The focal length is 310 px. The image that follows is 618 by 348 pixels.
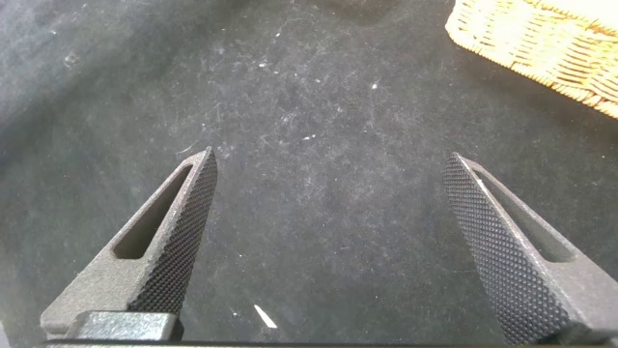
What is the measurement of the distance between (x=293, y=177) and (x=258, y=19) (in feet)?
0.630

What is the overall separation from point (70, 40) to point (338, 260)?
46.4cm

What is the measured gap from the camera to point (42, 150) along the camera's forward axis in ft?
1.178

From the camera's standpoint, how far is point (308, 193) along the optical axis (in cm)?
25.7

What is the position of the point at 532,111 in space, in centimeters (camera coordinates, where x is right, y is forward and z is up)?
(16.9, 23.2, 4.9)

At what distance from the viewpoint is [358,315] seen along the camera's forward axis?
21.6 centimetres

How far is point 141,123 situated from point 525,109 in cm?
35.5

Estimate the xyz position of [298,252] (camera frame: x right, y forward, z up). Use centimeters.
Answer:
(-0.6, 24.2, -5.8)

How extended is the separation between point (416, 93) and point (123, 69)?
0.335m

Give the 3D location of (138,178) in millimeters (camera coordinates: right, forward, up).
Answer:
(-166, 308, -1)

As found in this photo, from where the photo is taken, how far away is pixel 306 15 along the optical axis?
32.4cm

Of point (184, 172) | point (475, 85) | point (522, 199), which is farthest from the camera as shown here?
point (475, 85)

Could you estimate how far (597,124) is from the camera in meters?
0.217

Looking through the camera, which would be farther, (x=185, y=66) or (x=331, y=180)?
(x=185, y=66)

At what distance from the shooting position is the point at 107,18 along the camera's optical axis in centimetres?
41.5

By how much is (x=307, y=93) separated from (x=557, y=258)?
23.8 cm

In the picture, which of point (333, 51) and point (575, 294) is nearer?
point (575, 294)

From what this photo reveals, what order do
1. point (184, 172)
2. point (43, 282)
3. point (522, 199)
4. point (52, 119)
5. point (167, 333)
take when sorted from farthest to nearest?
1. point (52, 119)
2. point (43, 282)
3. point (522, 199)
4. point (184, 172)
5. point (167, 333)

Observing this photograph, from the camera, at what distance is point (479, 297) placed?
0.201m

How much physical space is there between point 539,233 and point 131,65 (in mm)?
419

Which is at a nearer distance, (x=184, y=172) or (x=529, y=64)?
(x=184, y=172)

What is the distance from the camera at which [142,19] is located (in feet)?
1.295

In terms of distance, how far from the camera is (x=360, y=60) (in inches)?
11.35
